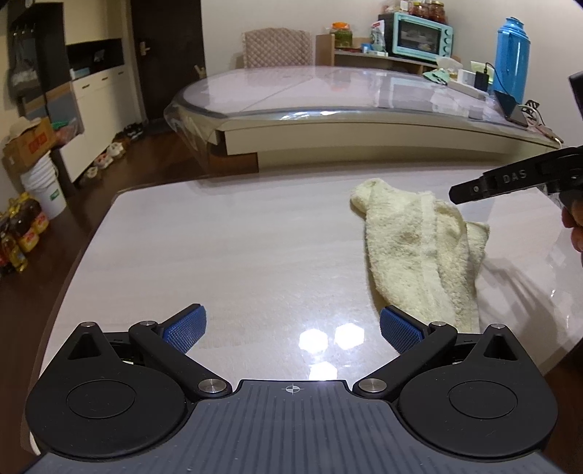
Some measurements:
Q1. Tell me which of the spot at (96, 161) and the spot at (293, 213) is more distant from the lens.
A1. the spot at (96, 161)

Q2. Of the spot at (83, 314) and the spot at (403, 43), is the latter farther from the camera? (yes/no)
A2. yes

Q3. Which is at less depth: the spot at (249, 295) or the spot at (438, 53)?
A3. the spot at (249, 295)

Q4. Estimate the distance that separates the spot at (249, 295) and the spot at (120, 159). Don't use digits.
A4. two thousand five hundred ninety-one millimetres

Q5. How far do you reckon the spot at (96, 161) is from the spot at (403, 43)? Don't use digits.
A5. two thousand five hundred ten millimetres

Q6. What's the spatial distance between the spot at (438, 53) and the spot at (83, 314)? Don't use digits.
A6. one thousand nine hundred forty-eight millimetres

